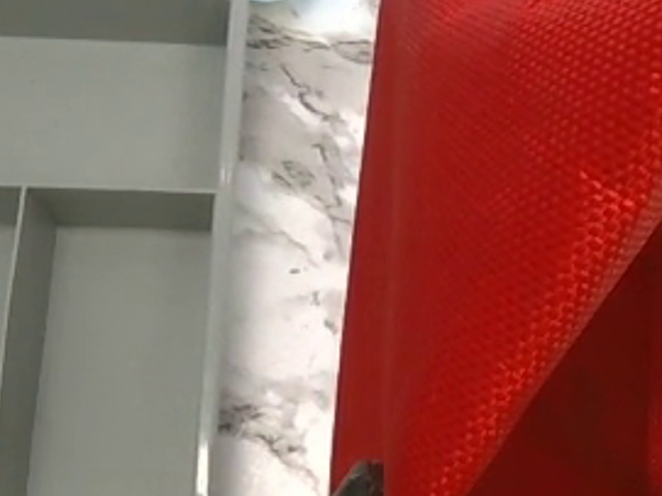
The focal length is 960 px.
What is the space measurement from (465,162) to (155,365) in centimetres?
26.7

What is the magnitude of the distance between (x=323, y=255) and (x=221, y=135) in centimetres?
5.9

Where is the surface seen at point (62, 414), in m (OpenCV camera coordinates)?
(-0.096, 0.061, 0.354)

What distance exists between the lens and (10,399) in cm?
33.6

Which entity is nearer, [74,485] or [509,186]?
[509,186]

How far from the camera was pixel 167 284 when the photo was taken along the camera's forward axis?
1.213ft

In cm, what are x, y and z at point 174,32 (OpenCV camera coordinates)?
(-6.0, -8.3, 39.9)

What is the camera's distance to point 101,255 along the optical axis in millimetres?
376

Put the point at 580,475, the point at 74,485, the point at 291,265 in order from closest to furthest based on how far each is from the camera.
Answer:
the point at 580,475, the point at 74,485, the point at 291,265

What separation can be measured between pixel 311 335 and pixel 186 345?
0.150 ft

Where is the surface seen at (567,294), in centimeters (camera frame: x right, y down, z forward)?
(2.3, 0.5, 9.2)

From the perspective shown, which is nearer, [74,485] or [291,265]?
[74,485]

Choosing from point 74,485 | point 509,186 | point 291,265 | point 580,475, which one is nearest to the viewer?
point 509,186

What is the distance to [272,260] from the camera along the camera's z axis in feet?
1.227

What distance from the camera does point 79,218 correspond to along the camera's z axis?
0.373m

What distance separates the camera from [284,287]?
1.213 feet

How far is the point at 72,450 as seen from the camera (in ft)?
1.144

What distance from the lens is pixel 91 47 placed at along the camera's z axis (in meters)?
0.407

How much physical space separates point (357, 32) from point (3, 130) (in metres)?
0.145

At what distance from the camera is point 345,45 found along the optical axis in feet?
1.333

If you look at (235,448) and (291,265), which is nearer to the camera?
(235,448)

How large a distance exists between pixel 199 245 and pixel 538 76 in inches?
11.16

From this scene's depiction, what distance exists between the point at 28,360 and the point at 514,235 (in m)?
0.285
